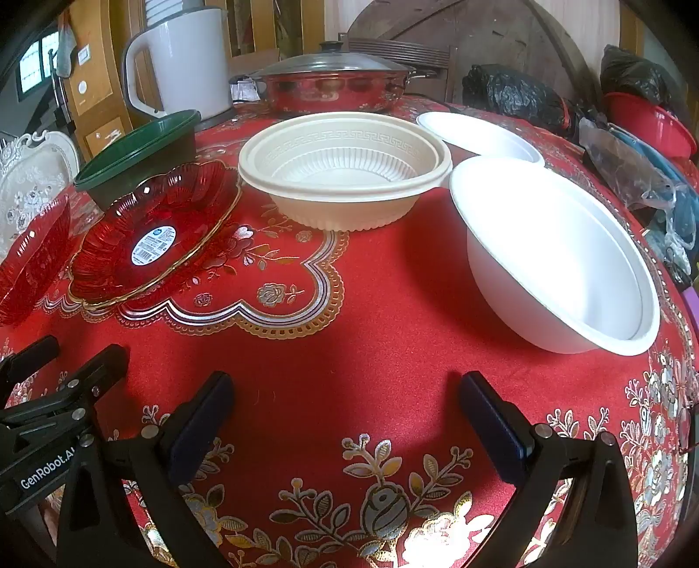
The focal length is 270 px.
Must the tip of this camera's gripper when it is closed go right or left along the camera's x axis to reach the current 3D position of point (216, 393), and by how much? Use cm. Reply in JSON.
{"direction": "left", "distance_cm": 5.1}

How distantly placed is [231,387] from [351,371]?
54mm

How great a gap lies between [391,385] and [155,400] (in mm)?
119

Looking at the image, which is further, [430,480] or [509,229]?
[509,229]

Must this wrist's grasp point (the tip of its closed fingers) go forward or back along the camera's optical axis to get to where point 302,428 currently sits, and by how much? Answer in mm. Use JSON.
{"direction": "back", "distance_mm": 26}

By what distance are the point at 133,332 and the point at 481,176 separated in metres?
0.231

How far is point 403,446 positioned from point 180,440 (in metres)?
0.084

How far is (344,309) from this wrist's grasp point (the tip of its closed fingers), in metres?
0.032

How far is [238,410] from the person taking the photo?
107 mm

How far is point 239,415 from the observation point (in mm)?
105

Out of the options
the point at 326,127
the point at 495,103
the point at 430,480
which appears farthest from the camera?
the point at 495,103

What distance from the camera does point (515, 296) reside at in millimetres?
89

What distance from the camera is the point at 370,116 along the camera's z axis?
0.673ft

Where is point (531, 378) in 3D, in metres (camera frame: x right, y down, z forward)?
(0.097, 0.042, 0.112)

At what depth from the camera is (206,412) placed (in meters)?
0.082

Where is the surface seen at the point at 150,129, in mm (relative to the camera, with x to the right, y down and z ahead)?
(-275, -235, 246)

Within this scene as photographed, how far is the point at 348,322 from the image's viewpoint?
0.135 meters

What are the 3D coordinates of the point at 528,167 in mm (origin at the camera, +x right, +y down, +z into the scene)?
(130, -92, 144)

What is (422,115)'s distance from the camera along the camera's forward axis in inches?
8.68

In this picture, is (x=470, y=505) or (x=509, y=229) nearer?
(x=470, y=505)

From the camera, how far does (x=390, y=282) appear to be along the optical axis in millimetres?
150

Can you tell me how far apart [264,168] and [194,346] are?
0.131 meters

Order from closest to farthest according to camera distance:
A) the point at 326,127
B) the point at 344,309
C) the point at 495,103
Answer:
the point at 344,309
the point at 326,127
the point at 495,103

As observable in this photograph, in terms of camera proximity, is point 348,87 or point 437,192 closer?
point 437,192

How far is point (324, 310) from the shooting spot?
139 millimetres

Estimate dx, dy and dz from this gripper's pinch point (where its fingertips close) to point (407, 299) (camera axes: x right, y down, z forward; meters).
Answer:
(0.032, -0.035, 0.014)

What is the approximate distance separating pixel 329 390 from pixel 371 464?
38 mm
